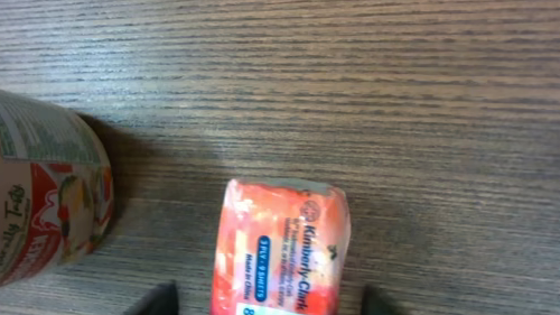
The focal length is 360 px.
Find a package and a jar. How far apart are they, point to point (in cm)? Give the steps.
Package: at (283, 237), depth ≈ 7.5 cm
Jar: at (15, 178), depth ≈ 9.5 cm
Difference in the image plane ≈ 7.1 cm
Depth difference = 9.5 − 7.5 = 2.0 cm
Distance = √(difference in the image plane² + depth difference²) = √(7.1² + 2.0²) = 7.4 cm
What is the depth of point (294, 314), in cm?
7.5
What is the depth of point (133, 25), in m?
0.144
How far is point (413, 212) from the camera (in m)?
0.122
